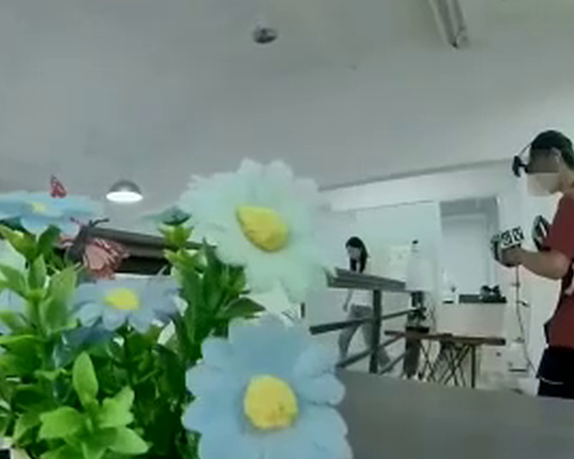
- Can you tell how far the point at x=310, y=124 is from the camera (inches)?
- 159.3 inches
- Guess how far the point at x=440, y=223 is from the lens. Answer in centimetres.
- 516.2 centimetres
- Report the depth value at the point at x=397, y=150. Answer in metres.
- 3.604 metres
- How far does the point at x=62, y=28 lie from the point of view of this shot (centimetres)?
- 251.8 centimetres
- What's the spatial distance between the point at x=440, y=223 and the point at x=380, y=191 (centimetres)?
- 106.5 centimetres
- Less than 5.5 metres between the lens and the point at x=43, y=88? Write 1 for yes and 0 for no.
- 1
